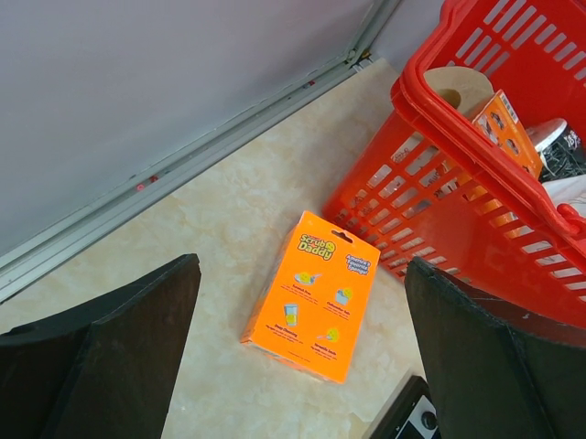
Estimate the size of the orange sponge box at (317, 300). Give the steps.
Real size ~ 15.3 cm
Endpoints: (289, 365), (348, 233)
Apparent size = sqrt((348 - 289)**2 + (365 - 233)**2) = 145 px
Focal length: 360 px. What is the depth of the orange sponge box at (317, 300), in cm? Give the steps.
Distance = focal length * real size / apparent size = 360 * 15.3 / 145 = 38.0 cm
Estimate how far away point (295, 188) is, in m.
0.45
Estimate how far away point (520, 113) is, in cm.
47.5
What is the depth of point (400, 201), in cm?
32.9
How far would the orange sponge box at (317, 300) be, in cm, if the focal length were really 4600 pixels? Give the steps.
Distance = focal length * real size / apparent size = 4600 * 15.3 / 145 = 485.4 cm
